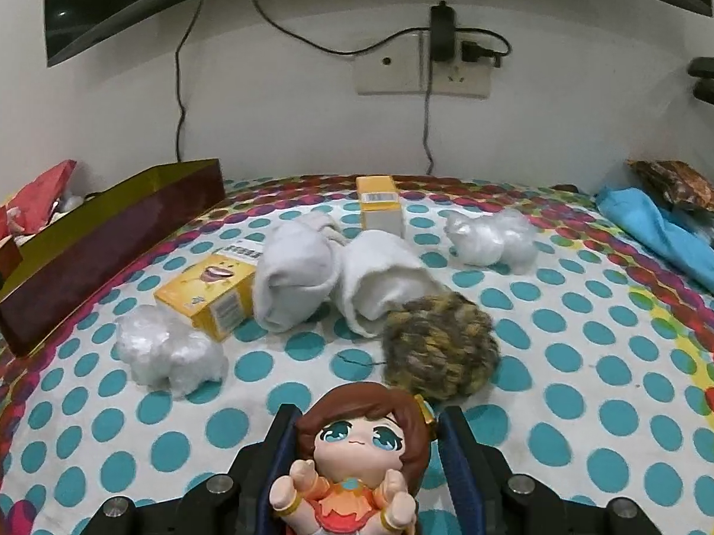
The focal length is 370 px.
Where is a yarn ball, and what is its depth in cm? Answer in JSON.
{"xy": [442, 350], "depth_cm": 14.6}
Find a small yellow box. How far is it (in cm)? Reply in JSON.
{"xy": [212, 295], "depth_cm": 20.9}
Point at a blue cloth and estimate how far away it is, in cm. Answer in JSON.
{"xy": [669, 244], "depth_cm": 26.6}
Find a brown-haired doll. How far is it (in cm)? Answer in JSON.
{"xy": [347, 505], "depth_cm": 8.1}
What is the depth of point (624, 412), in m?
0.158
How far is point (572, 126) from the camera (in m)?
0.379
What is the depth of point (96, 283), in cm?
27.7
